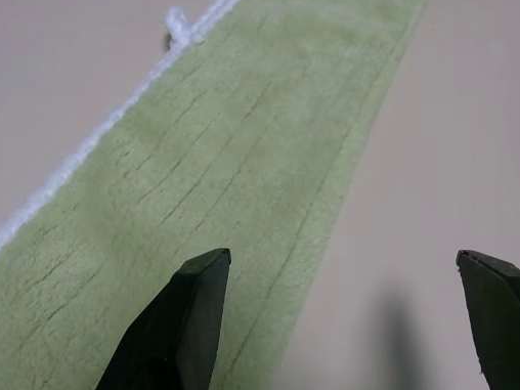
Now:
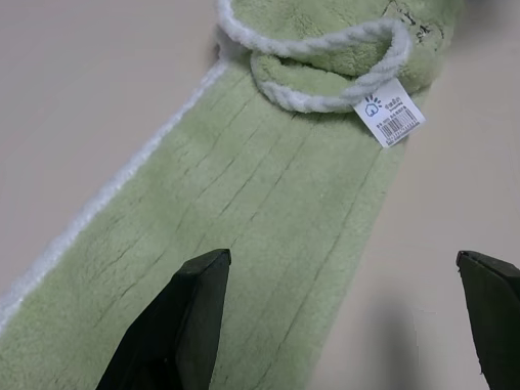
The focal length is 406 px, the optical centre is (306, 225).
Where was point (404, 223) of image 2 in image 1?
[370, 231]
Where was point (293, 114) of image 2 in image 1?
[246, 112]
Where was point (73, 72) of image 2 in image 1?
[3, 59]
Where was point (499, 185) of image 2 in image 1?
[470, 189]
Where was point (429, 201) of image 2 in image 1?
[397, 206]
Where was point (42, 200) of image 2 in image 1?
out of view
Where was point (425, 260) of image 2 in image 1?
[391, 271]
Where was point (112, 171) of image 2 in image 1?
[45, 174]
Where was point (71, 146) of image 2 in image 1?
out of view
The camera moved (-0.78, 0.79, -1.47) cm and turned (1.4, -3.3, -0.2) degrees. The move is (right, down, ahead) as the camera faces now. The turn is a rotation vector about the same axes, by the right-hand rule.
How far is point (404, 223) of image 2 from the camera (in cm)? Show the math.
In image 1: (370, 231)
Lens distortion: small
Without the rotation = (370, 231) rotated by (-1.4, 3.3, 0.2) degrees = (394, 241)
Shift in y = 241 - 223 = 18 px
Pixels from centre = 241 - 225 = 16 px
Depth = (focal length * move down - pixels from centre * move ahead) / shift = (406 * 0.79 - 16 * (-1.47)) / 18 = (320.74 - (-23.52)) / 18 = 344.26 / 18 = 19.1 cm
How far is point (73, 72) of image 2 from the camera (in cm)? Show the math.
In image 1: (3, 59)
Lens distortion: too large to triangulate
Depth: about 22.1 cm
